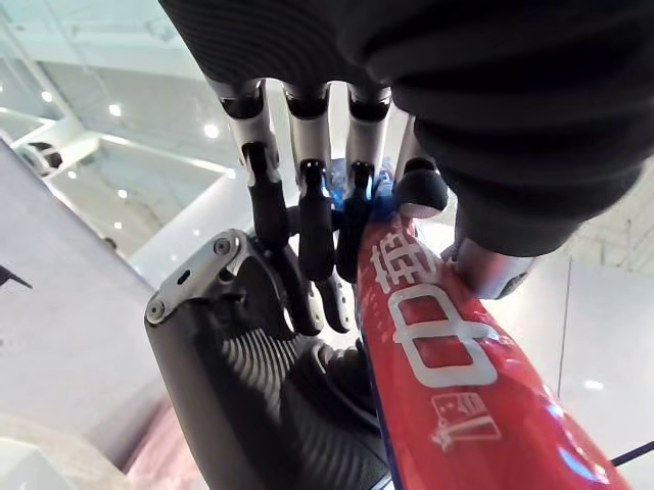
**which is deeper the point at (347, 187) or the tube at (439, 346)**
The point at (347, 187) is further away.

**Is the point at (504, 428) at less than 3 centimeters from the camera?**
No

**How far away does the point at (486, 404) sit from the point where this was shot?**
The camera is 7.2 centimeters from the point at (486, 404).

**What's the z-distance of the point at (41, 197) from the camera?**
The camera is 44.5 centimeters from the point at (41, 197).

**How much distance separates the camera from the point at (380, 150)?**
The camera is 15.8 centimeters from the point at (380, 150).

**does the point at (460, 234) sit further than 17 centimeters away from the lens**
No

